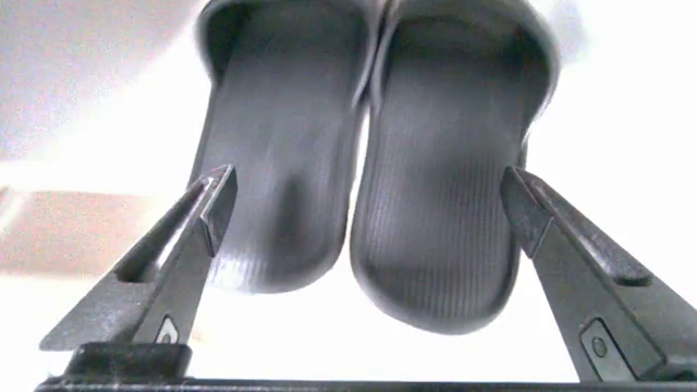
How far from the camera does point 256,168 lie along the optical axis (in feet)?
0.65

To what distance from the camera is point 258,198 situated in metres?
0.19

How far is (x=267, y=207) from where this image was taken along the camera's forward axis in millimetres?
192

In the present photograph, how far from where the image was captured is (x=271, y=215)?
19.0cm

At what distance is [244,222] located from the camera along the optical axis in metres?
0.19

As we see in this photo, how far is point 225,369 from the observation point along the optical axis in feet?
1.09

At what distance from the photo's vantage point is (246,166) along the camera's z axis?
0.20 metres
